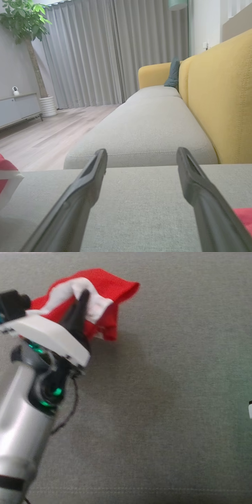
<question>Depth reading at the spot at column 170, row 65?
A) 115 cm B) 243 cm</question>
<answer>B</answer>
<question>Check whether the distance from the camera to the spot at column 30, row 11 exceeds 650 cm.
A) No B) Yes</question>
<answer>A</answer>
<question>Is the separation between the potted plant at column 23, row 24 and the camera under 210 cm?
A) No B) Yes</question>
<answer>A</answer>
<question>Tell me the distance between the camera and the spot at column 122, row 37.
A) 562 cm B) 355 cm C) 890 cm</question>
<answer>B</answer>
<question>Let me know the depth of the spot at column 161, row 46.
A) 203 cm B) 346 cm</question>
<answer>B</answer>
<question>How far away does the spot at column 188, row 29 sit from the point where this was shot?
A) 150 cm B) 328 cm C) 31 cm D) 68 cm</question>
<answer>B</answer>
